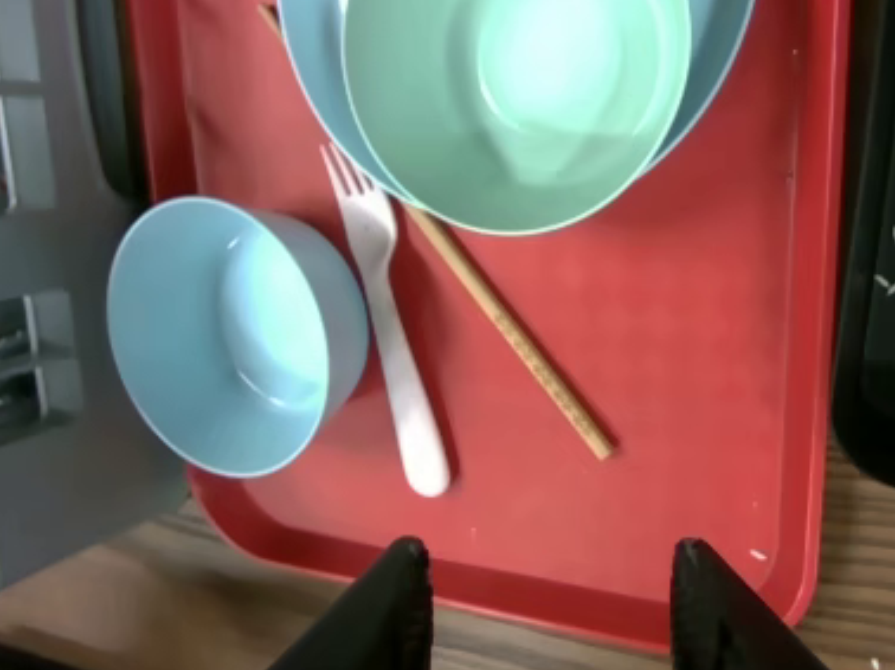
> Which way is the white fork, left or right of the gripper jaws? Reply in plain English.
The white fork? left.
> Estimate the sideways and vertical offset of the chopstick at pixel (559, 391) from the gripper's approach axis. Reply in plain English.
It's 0.3 centimetres to the right and 9.4 centimetres down in the gripper's frame.
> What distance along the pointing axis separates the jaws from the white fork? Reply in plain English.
The white fork is 23.5 centimetres ahead.
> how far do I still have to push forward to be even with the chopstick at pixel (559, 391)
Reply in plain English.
Around 19.4 centimetres forward.
